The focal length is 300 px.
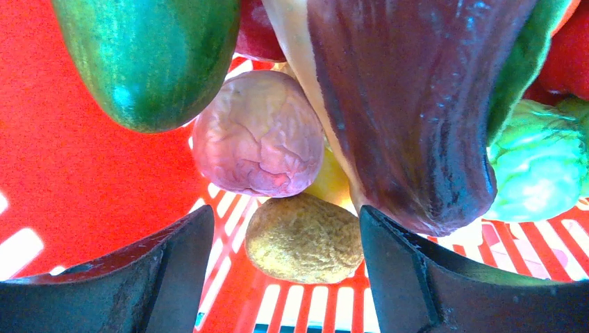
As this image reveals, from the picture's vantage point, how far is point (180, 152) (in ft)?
0.464

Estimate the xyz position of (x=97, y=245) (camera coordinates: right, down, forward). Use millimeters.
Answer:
(-68, 27, 103)

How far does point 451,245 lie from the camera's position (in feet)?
0.603

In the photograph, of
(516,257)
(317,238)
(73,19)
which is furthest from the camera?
(516,257)

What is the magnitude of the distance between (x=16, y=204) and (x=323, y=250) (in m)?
0.119

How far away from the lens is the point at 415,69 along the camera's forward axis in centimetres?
7.1

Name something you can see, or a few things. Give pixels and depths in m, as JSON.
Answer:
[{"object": "eggplant", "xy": [410, 104], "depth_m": 0.080}]

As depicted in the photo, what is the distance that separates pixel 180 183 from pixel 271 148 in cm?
5.1

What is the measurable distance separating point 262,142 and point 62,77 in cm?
6.8

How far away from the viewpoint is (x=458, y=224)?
10.7 centimetres

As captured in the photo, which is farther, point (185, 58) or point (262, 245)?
point (262, 245)

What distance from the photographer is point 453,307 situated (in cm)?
6.4

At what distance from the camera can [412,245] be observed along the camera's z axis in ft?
0.305

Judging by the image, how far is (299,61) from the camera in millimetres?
113

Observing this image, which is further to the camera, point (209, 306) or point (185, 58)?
point (209, 306)

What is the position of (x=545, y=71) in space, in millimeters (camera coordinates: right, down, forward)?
(154, -60, 182)

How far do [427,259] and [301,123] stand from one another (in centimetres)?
7.5

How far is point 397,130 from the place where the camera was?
9.1 cm
